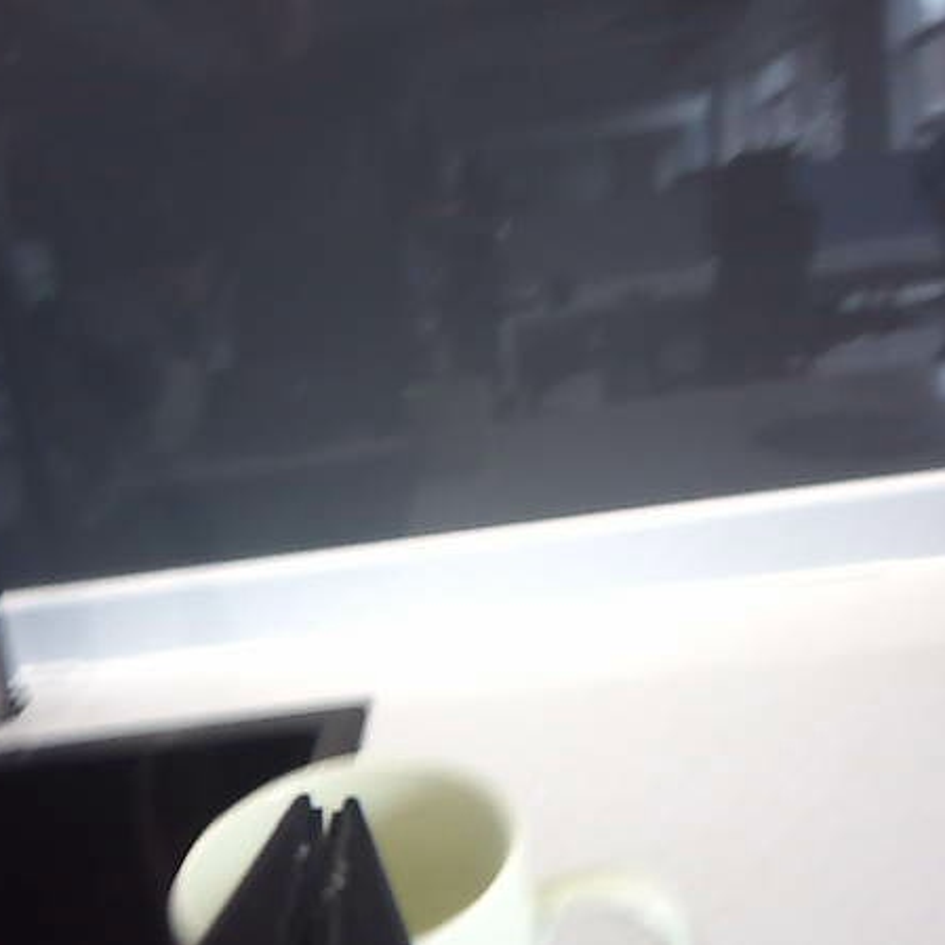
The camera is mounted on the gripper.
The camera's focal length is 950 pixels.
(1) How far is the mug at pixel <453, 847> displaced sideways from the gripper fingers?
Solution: 16 mm right.
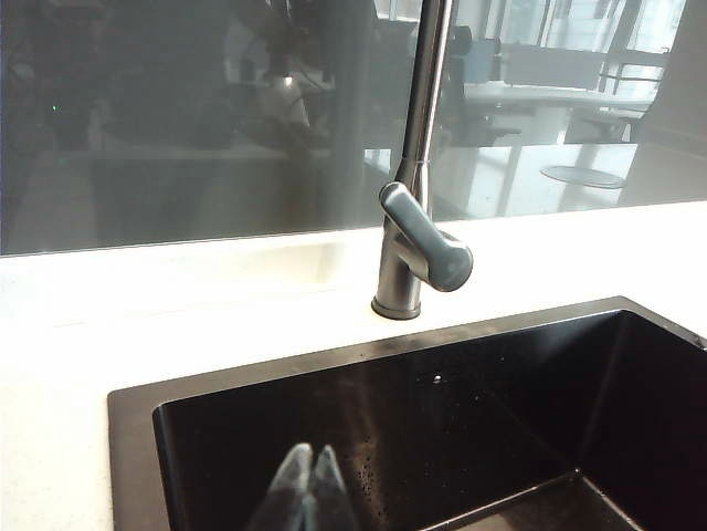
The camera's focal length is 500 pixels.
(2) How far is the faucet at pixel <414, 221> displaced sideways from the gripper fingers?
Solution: 43 mm right.
